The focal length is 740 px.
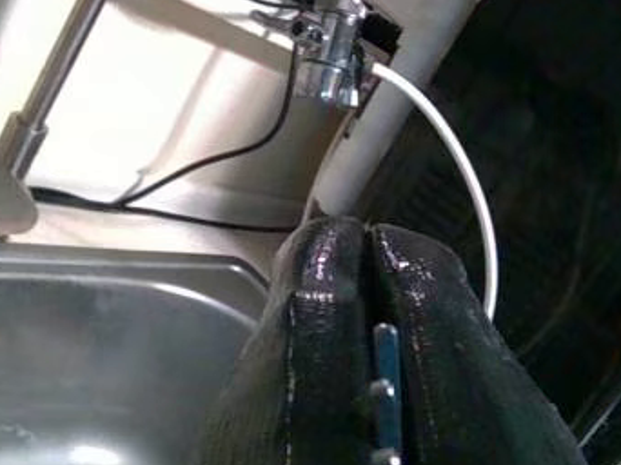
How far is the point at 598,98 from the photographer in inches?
22.87

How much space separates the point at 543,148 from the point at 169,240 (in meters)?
0.346

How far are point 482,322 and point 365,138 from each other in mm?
647

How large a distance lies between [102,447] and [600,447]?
1.470 feet

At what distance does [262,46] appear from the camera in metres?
0.698

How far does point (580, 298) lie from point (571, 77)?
0.587ft

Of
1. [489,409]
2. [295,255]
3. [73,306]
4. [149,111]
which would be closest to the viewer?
[489,409]

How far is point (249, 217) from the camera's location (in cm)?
81.9

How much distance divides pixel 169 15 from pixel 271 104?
18.5 centimetres

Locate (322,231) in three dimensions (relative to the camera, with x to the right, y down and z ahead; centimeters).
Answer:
(0.2, 0.0, 9.5)

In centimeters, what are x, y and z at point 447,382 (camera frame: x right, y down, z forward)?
(1.2, 1.3, 6.7)

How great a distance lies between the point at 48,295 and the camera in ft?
1.790

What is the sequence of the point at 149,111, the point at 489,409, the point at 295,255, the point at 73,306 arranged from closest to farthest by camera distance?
the point at 489,409
the point at 295,255
the point at 73,306
the point at 149,111

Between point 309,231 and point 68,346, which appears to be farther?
point 68,346

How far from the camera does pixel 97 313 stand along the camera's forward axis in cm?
58.9

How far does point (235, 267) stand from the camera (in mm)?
713

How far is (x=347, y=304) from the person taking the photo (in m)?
0.077

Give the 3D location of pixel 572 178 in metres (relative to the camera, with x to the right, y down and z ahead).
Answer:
(0.211, -0.044, 0.593)

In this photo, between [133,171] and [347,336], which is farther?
[133,171]

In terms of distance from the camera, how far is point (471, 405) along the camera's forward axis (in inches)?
2.59

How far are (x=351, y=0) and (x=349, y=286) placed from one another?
31.3 cm

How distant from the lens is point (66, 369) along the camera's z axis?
0.602m

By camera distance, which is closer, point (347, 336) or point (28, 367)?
point (347, 336)
